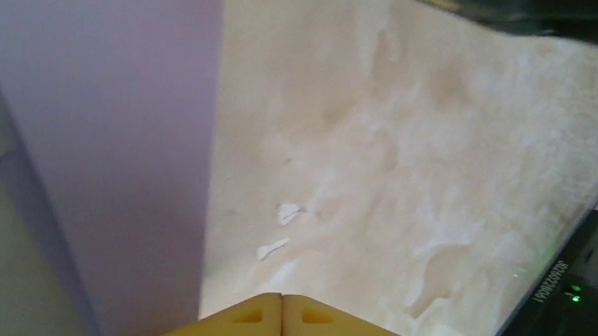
Input: Vertically, in the tool's frame, how far is it from the tool tip's line to the paper at [115, 80], in centimetres? Reply in plain English.
Output: The TCP, moving up or down in the tool frame to center on the paper at [115, 80], needs to go 4.7 cm up.
Input: Is the gripper to the left of the paper at [115, 80] in the image? Return a boolean.
Output: False
Input: Tell me how much farther the gripper must advance to line up with the paper at [115, 80]. [centimetres] Reply in plain English.
Output: The paper at [115, 80] lies ahead of the gripper tips, along the gripper axis, by 1.2 cm.
